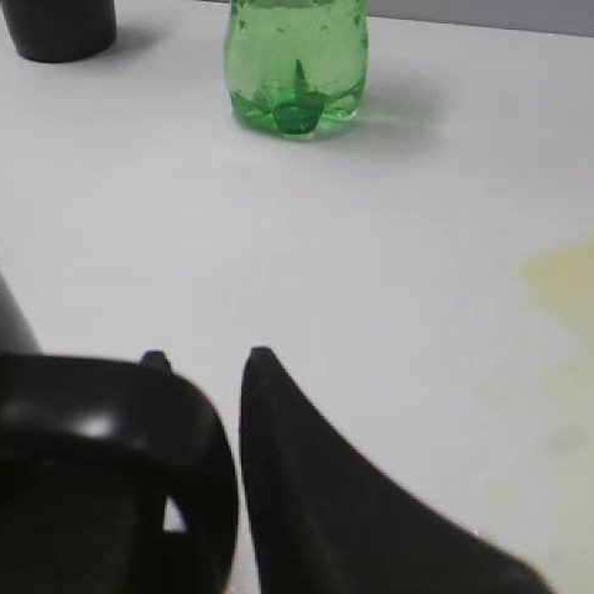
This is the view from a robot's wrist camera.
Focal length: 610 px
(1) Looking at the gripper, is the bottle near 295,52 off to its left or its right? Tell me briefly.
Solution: My answer: right.
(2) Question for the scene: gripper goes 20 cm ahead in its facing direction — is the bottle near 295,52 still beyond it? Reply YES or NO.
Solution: NO
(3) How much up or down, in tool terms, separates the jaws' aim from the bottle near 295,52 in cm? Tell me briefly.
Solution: A correction of 5 cm up.
